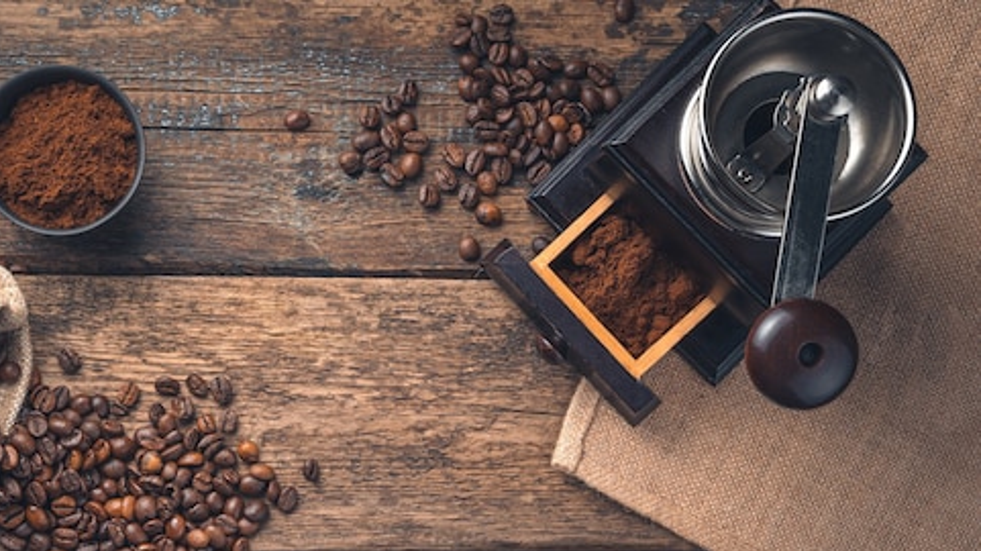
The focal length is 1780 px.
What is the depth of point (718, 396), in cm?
74.9
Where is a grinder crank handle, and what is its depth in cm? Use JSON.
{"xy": [796, 319], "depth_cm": 62.3}
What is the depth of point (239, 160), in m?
0.760
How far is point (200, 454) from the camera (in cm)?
74.8
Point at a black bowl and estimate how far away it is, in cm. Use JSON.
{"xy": [7, 107], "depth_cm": 72.7}
